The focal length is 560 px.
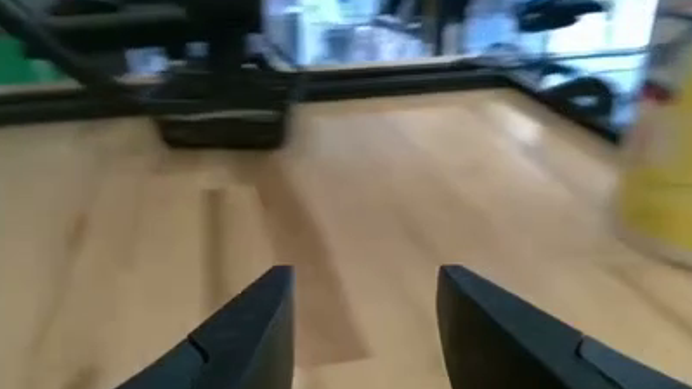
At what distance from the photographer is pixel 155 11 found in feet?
3.019

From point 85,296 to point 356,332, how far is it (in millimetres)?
176

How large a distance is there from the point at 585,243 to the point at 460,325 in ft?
1.166

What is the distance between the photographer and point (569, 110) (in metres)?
0.646

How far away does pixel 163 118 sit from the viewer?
1.816 ft

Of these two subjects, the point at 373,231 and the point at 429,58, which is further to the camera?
the point at 429,58

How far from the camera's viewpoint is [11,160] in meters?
0.545

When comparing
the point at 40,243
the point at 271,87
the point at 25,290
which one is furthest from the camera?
the point at 271,87

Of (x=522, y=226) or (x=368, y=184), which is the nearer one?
(x=522, y=226)

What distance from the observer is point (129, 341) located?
0.316 m

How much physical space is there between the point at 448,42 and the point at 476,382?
3.022 meters

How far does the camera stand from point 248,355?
6.9 cm

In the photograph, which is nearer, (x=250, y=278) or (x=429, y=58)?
(x=250, y=278)

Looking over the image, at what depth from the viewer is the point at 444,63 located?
81.4 cm

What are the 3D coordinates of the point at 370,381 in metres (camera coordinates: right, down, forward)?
(0.012, 0.097, 0.293)

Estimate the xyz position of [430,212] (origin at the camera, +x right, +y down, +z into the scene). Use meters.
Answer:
(0.068, 0.015, 0.455)

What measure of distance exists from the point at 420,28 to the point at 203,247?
2.773m

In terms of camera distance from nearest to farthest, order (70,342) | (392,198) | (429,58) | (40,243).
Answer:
(70,342) → (40,243) → (392,198) → (429,58)

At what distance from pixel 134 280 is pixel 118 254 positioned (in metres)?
0.038

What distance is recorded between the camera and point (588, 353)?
7.0cm

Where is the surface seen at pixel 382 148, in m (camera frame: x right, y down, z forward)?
(0.037, -0.047, 0.575)

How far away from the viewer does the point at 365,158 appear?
55.1cm

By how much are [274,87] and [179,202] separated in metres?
0.214
